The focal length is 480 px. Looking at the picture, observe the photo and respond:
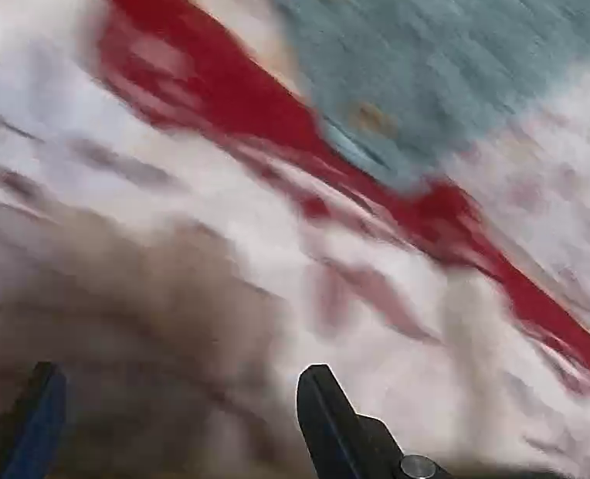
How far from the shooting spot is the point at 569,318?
422mm

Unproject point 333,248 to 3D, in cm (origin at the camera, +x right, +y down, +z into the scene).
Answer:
(1.9, 0.4, 23.5)

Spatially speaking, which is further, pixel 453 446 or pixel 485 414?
pixel 485 414

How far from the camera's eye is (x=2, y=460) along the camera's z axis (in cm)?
6.6

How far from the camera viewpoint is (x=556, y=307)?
416 mm

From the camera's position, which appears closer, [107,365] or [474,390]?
[107,365]

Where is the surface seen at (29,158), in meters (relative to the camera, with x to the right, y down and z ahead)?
(-0.109, -0.035, 0.175)

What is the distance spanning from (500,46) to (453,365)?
26.1cm

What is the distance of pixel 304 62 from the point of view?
35.1cm

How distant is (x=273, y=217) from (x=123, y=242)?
0.08 meters

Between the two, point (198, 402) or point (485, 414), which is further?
point (485, 414)

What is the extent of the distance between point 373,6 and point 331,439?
32.4 centimetres

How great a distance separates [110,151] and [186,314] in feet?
0.32

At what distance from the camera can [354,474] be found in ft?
0.26

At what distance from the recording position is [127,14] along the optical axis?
0.828 ft

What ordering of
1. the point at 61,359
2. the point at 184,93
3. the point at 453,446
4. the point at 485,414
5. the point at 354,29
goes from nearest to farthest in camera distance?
the point at 61,359, the point at 453,446, the point at 485,414, the point at 184,93, the point at 354,29

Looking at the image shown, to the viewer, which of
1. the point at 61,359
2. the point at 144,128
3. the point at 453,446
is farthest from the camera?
the point at 144,128

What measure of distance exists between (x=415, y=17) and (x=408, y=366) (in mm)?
260

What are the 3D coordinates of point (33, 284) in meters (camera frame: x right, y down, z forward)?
(-0.085, 0.015, 0.138)

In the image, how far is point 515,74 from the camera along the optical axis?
1.124ft

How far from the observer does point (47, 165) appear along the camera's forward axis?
179mm

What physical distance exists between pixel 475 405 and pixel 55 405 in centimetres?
18.4

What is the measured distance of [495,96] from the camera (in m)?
0.34
